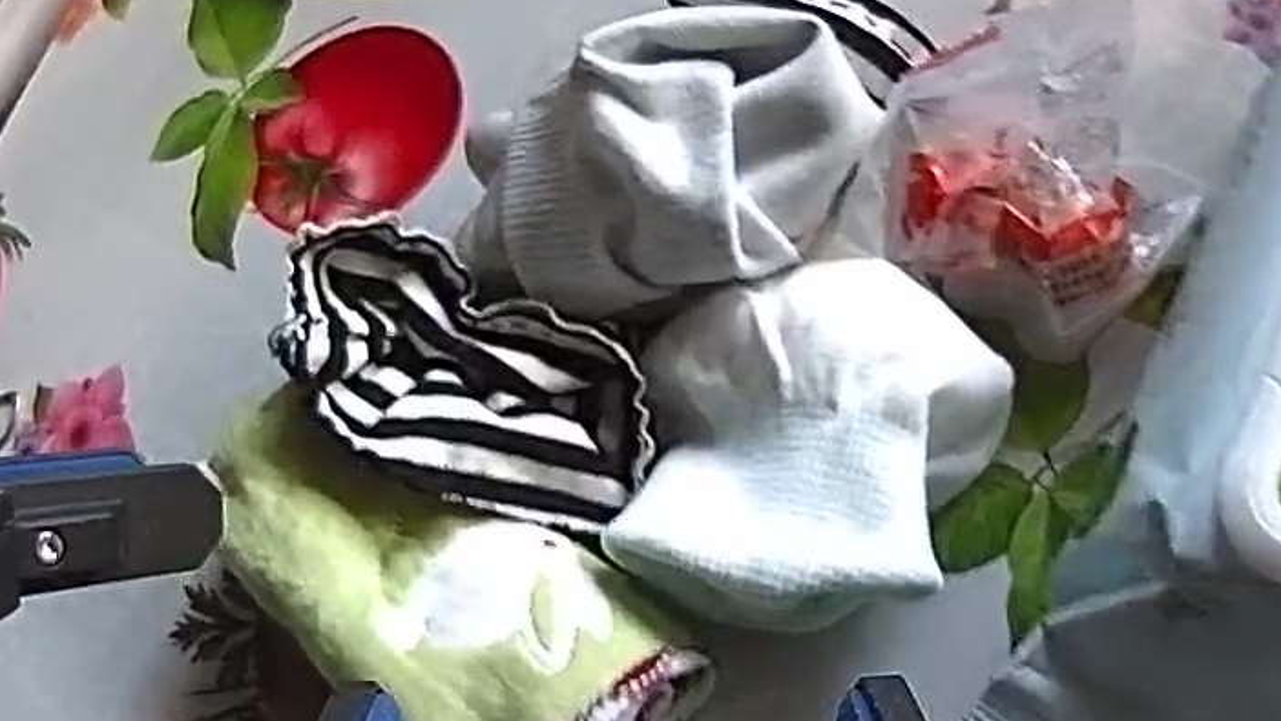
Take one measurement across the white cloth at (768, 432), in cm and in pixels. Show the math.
Actual size ≈ 6.5 cm
Opposite edges: (654, 405), (972, 480)
Apparent size = √((972 − 654)² + (480 − 405)²) = 327 px
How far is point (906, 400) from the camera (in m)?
0.194
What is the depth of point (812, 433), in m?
0.200
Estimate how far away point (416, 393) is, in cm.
22.9
